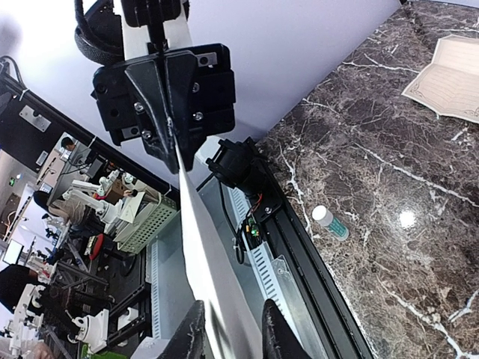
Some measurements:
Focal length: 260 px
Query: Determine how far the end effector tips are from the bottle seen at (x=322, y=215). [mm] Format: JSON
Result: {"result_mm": 272}
